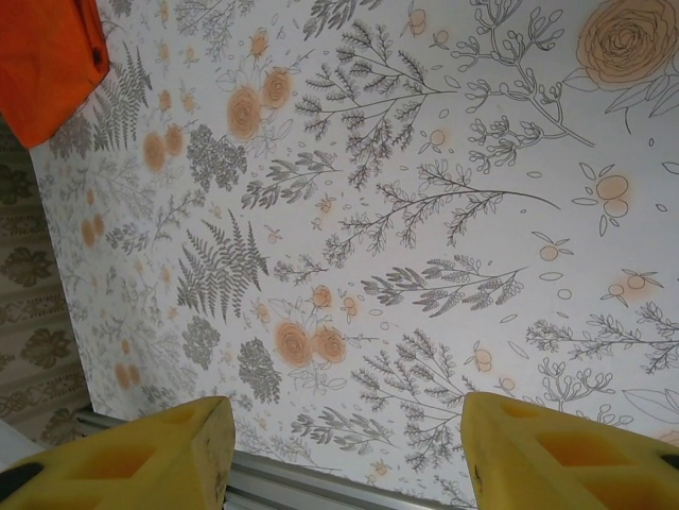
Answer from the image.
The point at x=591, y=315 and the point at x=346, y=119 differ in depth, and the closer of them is the point at x=591, y=315.
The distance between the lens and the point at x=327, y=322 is 13 in.
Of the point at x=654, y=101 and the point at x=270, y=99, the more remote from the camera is the point at x=270, y=99.
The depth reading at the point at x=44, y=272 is 28 in.
